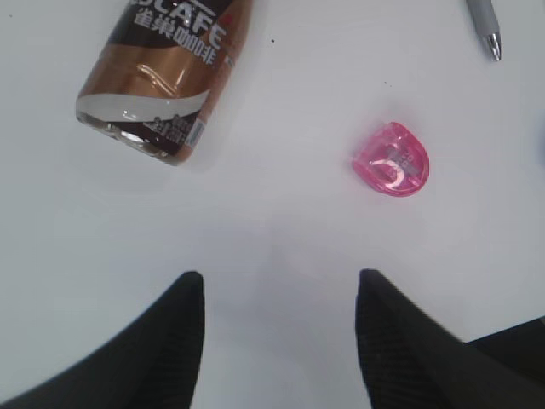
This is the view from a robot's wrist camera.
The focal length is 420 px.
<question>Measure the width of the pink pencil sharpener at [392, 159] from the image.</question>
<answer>about 4 cm</answer>
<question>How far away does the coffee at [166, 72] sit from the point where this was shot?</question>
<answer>about 18 cm</answer>
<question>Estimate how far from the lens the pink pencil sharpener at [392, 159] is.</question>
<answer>about 24 cm</answer>
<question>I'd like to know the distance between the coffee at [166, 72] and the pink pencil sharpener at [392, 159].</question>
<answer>about 13 cm</answer>
